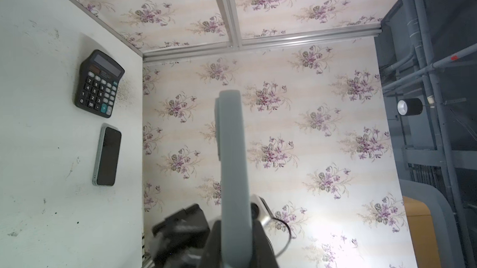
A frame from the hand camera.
<question>Is the phone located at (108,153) neither left of the centre nor in the exact middle of the photo?
1) yes
2) no</question>
<answer>2</answer>
<question>In a right-to-left scan of the image, is the phone met before or after the midpoint?
1) before
2) after</question>
<answer>2</answer>
<question>If a spotlight crossed the photo starting at the left edge, would it light the black calculator after or before lighting the centre?
1) before
2) after</question>
<answer>1</answer>
